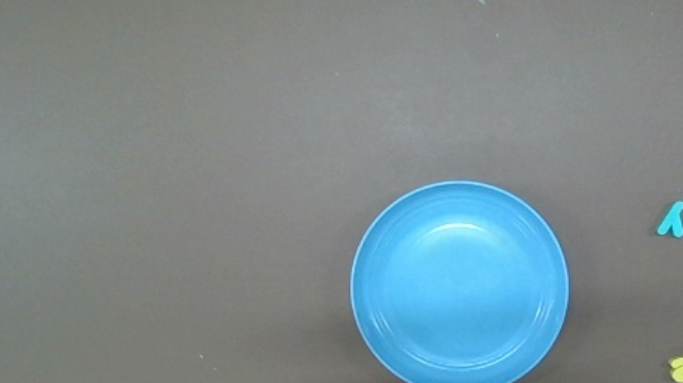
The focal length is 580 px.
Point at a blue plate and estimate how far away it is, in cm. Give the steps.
Pixel: (459, 269)
Edge pixels: (363, 239), (555, 336)
Size in pixels = √((555 − 363)² + (336 − 239)²) = 215 px
True size ≈ 19.7 cm
Distance = focal length × true size ÷ size in pixels = 580 × 19.7 ÷ 215 = 53.1 cm
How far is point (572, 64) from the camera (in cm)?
51.6
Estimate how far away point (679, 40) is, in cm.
50.9
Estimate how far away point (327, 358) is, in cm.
56.3
